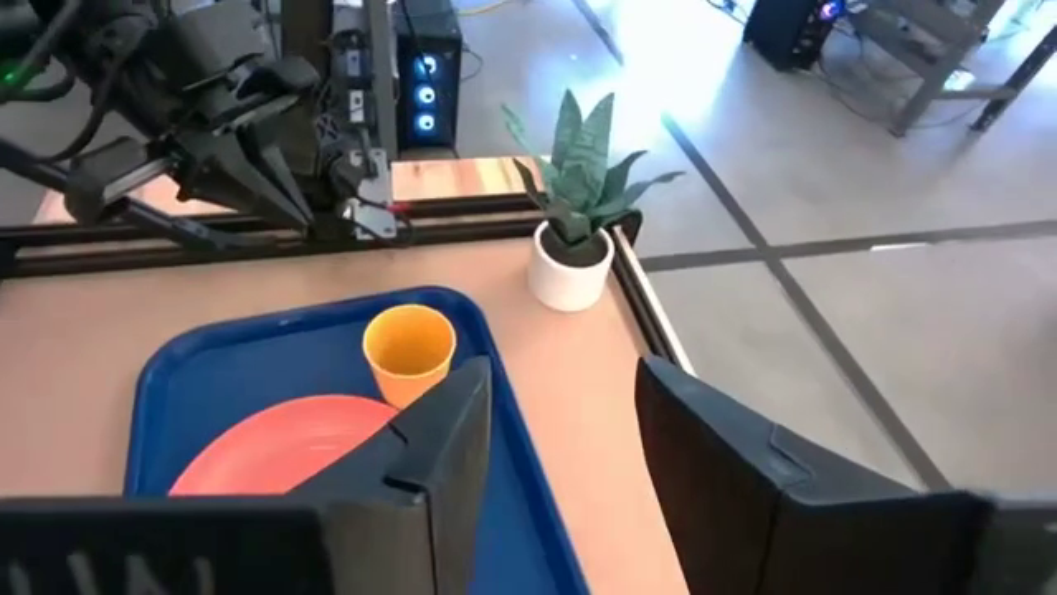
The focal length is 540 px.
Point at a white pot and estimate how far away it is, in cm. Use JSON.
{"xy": [567, 286], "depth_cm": 65.1}
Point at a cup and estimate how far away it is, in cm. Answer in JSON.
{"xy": [408, 336], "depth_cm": 51.8}
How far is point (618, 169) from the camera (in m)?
0.61
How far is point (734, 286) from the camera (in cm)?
200.4
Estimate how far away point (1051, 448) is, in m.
1.69
